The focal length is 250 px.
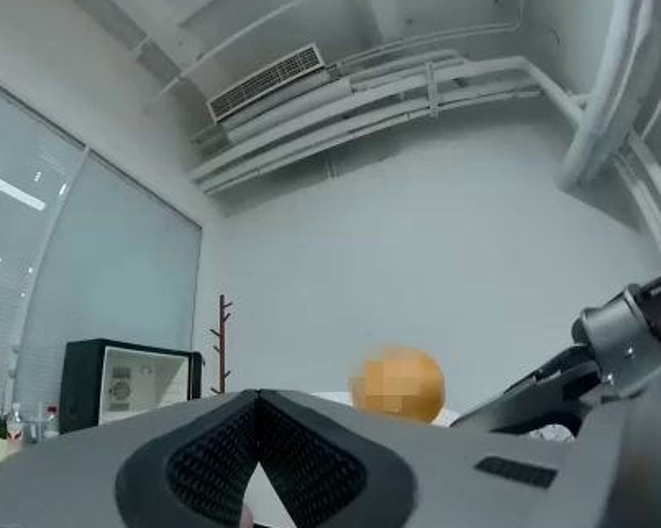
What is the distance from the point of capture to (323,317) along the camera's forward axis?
1.566 metres

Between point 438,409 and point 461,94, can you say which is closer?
point 438,409

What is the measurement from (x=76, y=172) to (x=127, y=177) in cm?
34.5

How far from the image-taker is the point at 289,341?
1.560 m

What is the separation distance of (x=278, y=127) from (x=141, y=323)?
5.151 feet

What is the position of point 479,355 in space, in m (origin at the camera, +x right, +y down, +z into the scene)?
(0.821, 0.470, 1.276)

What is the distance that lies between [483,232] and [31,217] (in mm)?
2386

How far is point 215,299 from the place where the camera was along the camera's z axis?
1.776 metres

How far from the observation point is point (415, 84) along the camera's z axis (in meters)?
1.412

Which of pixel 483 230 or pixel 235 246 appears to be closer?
pixel 483 230

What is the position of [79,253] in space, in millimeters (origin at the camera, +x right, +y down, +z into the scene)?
(-1187, -61, 797)

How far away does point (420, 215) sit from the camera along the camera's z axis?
1632 mm

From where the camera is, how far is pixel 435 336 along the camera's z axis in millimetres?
1370

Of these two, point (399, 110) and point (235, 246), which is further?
point (235, 246)

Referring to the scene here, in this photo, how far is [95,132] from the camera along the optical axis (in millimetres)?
923

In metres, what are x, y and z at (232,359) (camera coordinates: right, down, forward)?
(-0.677, 0.700, 1.600)

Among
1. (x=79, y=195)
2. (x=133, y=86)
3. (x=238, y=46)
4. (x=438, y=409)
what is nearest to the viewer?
(x=438, y=409)

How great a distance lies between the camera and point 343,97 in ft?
4.932

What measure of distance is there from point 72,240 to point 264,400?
4.508 feet

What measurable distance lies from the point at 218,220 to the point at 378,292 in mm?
1470

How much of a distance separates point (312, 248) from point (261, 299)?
0.519 m

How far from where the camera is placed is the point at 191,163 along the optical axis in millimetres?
1776

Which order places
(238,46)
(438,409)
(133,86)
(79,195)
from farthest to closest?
(238,46) > (133,86) > (79,195) > (438,409)
